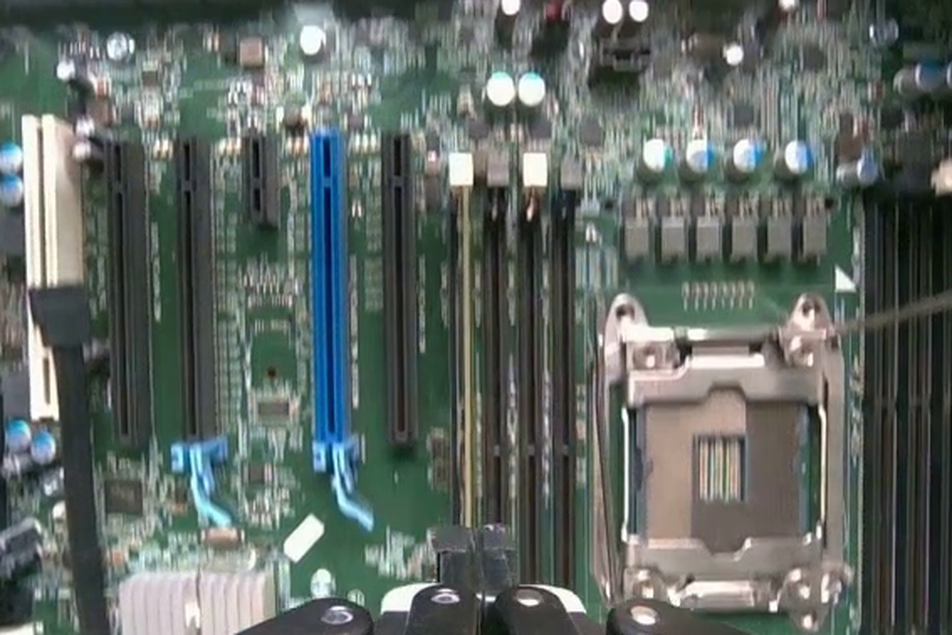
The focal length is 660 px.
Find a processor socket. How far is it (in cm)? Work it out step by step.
Position in the image: (731, 511)
Edges: (722, 328), (731, 612)
Size in pixels = √((731 - 722)² + (612 - 328)²) = 284 px
Physical size ≈ 8.5 cm
Depth = focal length × physical size / size in pixels = 660 × 8.5 / 284 = 19.8 cm
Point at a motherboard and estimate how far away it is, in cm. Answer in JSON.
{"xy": [489, 257], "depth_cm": 19.6}
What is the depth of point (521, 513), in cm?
19.8
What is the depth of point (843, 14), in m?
0.195
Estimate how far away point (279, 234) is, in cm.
20.0
